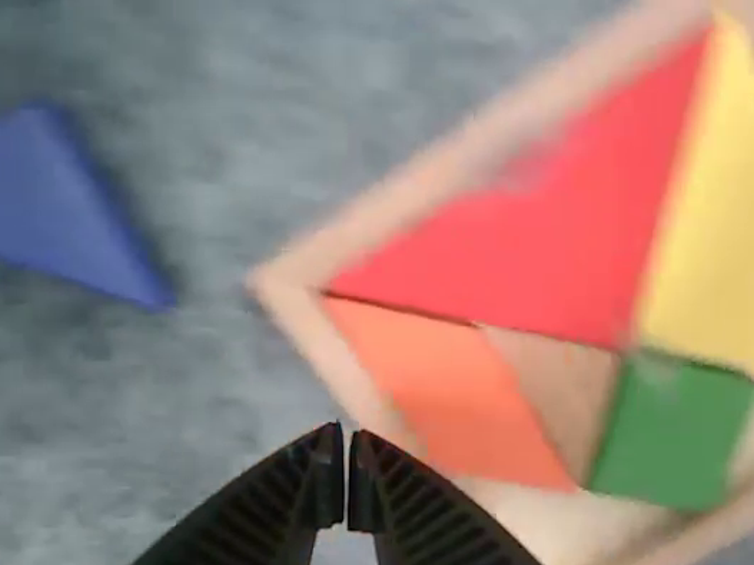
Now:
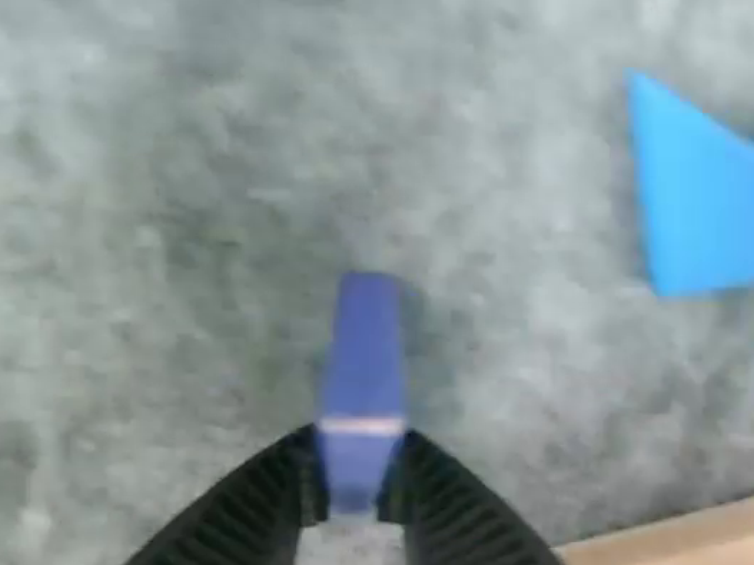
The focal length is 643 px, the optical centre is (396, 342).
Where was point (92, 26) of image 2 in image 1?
out of view
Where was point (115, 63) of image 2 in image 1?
out of view
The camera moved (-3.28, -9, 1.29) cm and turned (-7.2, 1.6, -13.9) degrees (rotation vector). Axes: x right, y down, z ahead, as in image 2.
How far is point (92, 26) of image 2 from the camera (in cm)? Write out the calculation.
Match in image 1: out of view, so can't triangulate
Estimated depth: about 9.1 cm
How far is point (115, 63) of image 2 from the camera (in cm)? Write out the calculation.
Match in image 1: out of view, so can't triangulate
Estimated depth: about 9.3 cm
